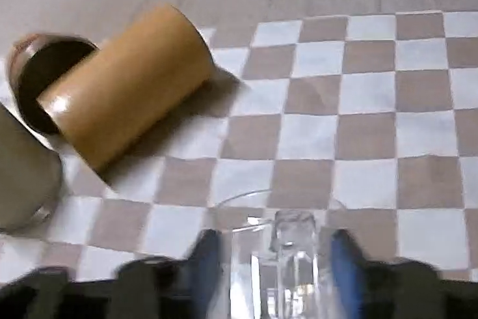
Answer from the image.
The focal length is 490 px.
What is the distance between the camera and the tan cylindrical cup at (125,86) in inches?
Maybe 12 inches.
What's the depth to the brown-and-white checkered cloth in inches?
Around 11 inches.
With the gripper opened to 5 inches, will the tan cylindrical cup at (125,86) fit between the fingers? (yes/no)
yes
